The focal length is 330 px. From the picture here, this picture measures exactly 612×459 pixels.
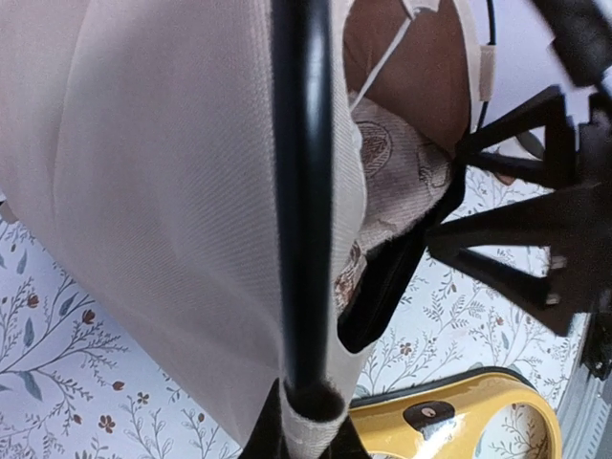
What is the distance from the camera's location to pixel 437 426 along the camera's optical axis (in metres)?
0.231

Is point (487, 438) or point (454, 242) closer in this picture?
point (454, 242)

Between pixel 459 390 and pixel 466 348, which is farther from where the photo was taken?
pixel 466 348

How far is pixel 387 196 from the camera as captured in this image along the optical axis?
28.6 cm

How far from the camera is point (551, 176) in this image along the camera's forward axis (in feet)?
0.539

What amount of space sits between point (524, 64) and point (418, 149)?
0.376 metres

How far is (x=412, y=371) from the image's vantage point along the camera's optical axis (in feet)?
0.979

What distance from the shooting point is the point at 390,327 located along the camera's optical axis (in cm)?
31.9

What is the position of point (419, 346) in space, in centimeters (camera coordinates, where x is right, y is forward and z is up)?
(12.3, 31.3, -12.8)

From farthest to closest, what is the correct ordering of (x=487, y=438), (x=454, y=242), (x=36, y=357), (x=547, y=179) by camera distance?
1. (x=487, y=438)
2. (x=36, y=357)
3. (x=547, y=179)
4. (x=454, y=242)

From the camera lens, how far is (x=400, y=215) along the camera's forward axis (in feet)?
0.954

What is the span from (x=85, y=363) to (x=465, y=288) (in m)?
0.423

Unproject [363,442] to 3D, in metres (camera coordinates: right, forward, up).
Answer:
(0.049, 0.218, -0.173)

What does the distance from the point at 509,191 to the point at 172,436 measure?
569 millimetres

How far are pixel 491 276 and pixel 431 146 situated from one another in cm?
21.1

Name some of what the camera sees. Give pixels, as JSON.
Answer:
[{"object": "black pole", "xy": [304, 191]}]

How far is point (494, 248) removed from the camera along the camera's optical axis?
1.315ft

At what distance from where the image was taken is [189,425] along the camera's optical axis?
0.238 meters
